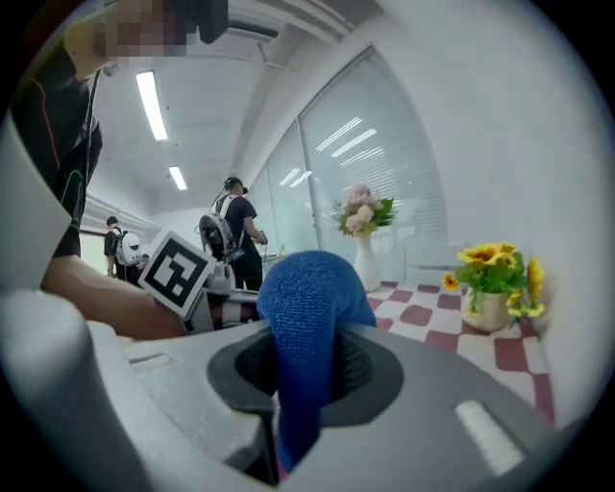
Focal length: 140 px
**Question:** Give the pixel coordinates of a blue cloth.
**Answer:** column 305, row 317

